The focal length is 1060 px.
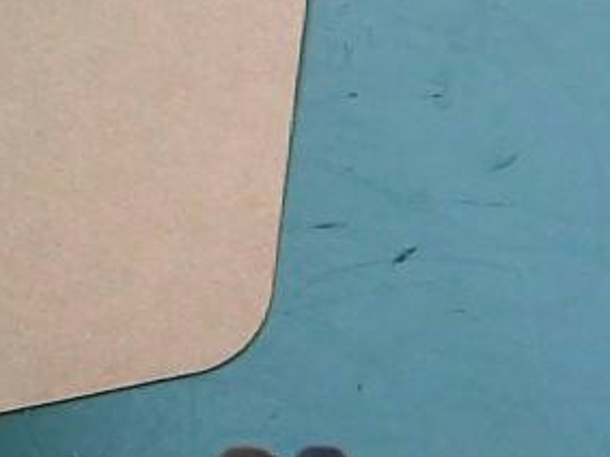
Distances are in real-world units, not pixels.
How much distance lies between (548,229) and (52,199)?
11.2cm

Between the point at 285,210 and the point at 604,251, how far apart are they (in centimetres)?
7.1

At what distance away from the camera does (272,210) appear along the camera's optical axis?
241 mm

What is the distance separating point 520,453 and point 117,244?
0.098 meters

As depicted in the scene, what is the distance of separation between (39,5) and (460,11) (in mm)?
103

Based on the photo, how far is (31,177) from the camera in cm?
24.4

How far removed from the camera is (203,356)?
0.228 meters

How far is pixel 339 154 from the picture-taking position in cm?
24.6

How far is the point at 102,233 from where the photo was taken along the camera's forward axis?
0.239 metres

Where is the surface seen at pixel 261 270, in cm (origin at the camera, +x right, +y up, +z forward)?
(-1.0, -0.9, 23.6)

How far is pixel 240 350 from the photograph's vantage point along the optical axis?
0.749ft

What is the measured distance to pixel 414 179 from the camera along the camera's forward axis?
0.800ft

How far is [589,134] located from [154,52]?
104 millimetres

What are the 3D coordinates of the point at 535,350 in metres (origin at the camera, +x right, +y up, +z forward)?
(0.049, -0.026, 0.229)

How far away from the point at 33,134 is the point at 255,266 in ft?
0.203

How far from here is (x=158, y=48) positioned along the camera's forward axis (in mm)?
257

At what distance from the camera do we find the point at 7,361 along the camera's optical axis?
22.7cm

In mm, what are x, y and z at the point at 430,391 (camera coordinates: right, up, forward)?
(26, -34, 226)
